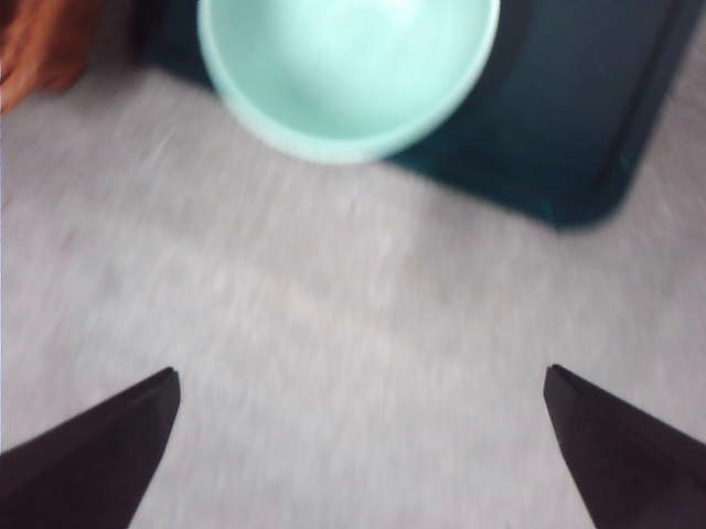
Are my finger tips less than 9 cm off from the bowl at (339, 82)? Answer yes or no. No
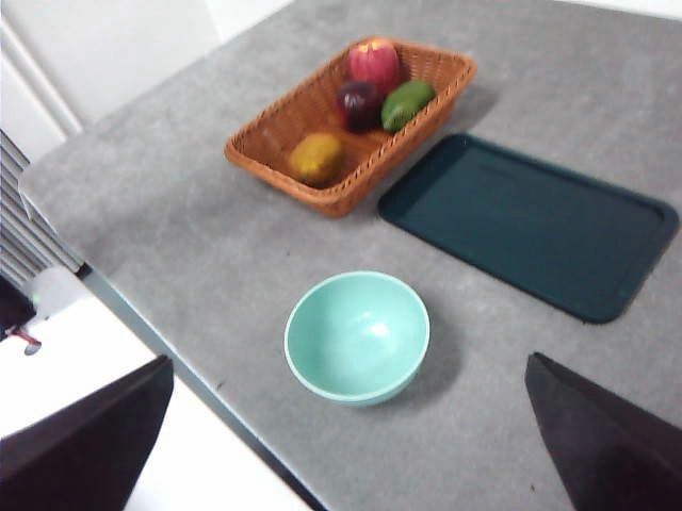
Are my finger tips less than 20 cm off from the bowl at (356, 335)? Answer yes or no. No
